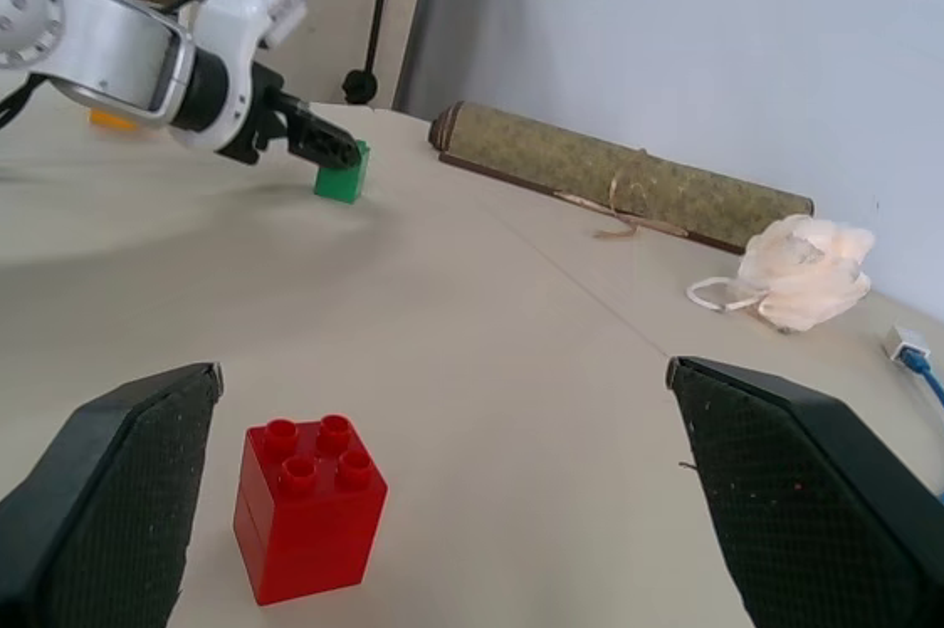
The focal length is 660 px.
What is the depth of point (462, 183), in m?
0.630
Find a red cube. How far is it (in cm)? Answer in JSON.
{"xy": [306, 507], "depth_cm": 16.6}
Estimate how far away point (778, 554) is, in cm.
7.5
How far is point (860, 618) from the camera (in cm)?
6.2
